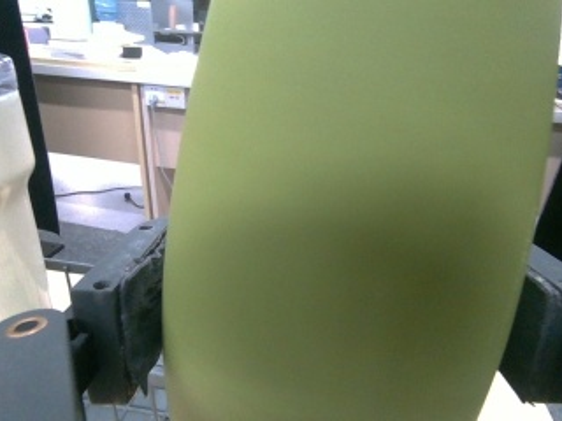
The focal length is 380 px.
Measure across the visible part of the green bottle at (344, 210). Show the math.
Real size ≈ 5.9 cm
Edges: (171, 210), (538, 210)
Apparent size = 538 - 171 = 367 px
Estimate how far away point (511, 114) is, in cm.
5.3
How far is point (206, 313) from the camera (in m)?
0.066
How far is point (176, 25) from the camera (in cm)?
325.3
